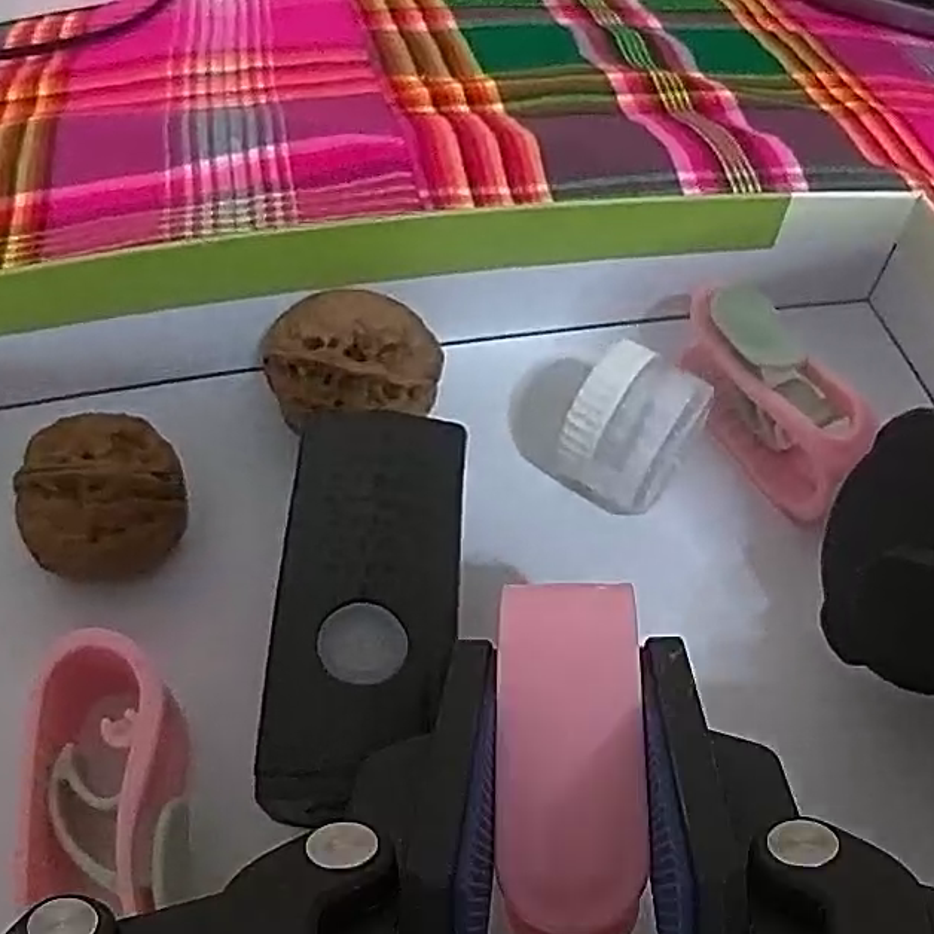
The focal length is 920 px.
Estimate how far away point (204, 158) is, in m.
0.21
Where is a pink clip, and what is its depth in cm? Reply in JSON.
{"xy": [791, 426], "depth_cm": 16.5}
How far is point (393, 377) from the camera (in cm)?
15.4
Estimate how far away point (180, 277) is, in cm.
15.2
